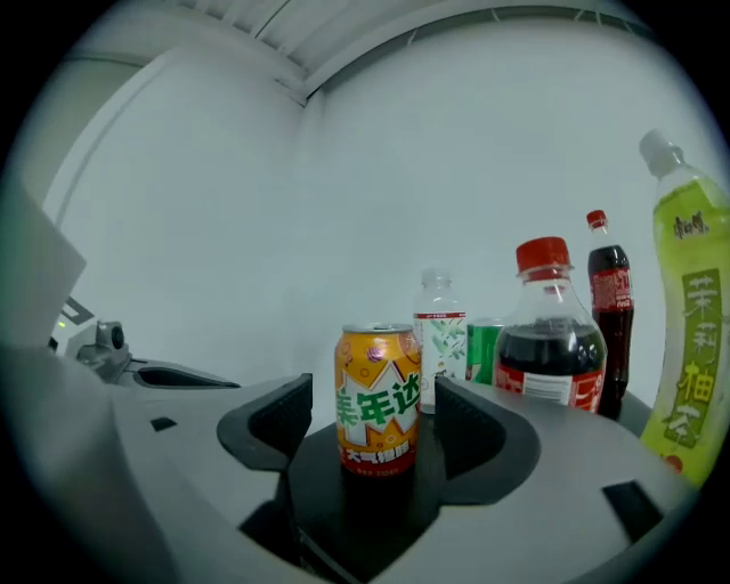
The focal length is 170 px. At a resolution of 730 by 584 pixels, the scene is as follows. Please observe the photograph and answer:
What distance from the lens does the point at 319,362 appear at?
0.59 m

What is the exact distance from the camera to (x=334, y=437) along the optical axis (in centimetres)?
14.6

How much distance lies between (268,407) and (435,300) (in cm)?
19.5

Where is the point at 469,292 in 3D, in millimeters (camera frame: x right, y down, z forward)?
(231, 0, 355)

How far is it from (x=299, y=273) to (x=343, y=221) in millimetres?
277

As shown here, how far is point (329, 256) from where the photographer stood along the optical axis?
1.976 feet

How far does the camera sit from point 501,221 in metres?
0.32

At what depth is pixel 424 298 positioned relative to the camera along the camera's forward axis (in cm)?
21.5

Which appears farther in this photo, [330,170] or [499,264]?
[330,170]

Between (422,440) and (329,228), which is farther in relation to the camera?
(329,228)

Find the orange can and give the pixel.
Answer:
[378,397]

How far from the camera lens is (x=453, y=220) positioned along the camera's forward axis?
383 millimetres

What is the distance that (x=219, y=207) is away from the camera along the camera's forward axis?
0.55 m

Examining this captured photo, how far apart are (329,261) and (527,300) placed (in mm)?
582

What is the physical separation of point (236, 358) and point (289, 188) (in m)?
0.83

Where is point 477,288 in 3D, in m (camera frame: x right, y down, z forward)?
(0.245, -0.010, 0.345)

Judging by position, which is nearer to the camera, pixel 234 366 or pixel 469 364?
pixel 469 364

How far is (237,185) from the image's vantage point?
594mm
